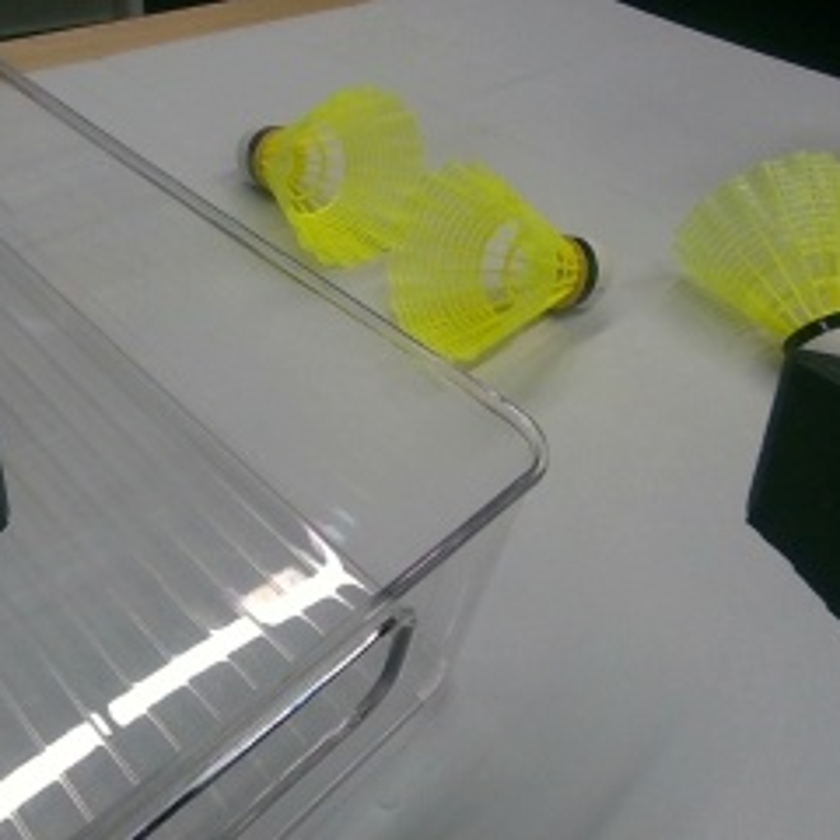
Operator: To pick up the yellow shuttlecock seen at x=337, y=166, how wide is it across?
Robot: 5.9 cm
